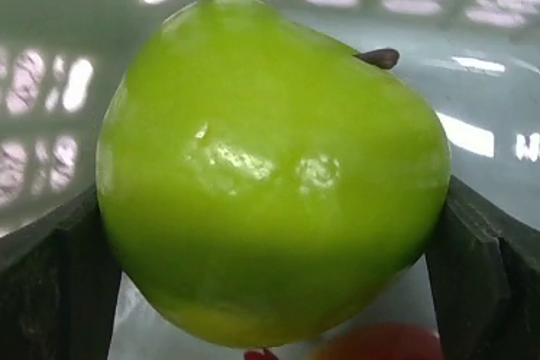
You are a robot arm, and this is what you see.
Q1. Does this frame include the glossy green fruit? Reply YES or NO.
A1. YES

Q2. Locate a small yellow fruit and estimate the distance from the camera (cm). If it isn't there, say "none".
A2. none

